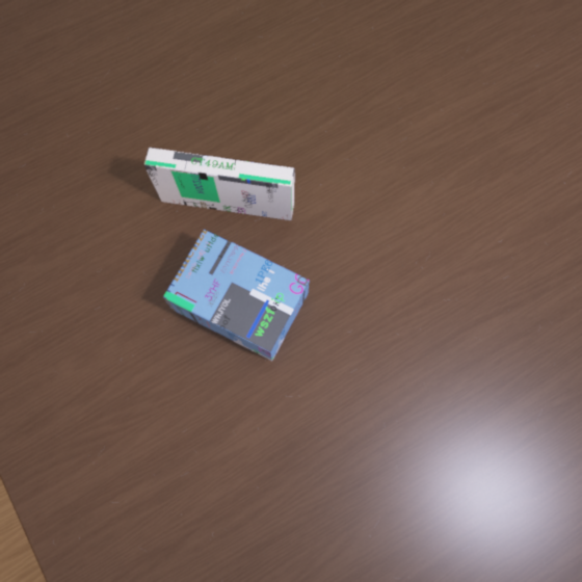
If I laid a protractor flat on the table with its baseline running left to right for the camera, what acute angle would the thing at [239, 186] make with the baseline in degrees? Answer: 9
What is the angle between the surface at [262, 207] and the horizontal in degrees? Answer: 90
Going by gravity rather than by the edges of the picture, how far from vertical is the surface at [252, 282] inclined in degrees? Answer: 90
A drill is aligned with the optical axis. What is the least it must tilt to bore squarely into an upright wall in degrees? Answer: 73
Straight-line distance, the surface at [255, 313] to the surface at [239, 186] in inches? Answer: 4.3
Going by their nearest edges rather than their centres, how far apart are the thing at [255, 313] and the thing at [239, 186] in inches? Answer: 1.5
